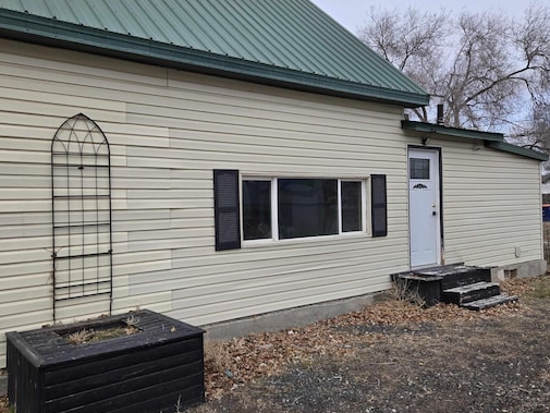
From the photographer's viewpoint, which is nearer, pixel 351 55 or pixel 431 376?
pixel 431 376

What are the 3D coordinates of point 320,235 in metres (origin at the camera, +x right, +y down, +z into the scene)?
(0.67, 0.43, 6.61)

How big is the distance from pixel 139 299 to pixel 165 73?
252 cm

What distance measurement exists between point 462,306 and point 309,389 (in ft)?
12.7

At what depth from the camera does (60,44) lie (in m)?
4.14

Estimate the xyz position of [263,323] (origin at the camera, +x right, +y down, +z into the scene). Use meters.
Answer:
(-0.16, 1.51, 5.76)

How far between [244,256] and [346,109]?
2.85 metres

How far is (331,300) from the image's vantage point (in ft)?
21.7

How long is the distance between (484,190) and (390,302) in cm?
380

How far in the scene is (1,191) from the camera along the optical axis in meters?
3.84

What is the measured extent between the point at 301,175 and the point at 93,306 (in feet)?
10.7

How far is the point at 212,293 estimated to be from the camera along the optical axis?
5.34m

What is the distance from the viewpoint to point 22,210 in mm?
3954

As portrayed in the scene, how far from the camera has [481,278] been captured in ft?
26.3

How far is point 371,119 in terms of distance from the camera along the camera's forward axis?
7.25 m

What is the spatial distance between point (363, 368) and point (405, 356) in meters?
0.64

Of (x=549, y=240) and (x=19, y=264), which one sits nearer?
(x=19, y=264)

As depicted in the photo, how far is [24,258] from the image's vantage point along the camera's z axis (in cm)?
396

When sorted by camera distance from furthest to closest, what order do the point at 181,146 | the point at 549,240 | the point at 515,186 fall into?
1. the point at 549,240
2. the point at 515,186
3. the point at 181,146

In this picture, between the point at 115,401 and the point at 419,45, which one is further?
the point at 419,45

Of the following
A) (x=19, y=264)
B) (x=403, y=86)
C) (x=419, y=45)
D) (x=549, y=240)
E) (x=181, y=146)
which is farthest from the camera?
(x=419, y=45)

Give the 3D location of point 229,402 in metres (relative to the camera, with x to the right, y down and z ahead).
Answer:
(-0.39, 1.68, 3.80)

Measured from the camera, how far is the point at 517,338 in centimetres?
560
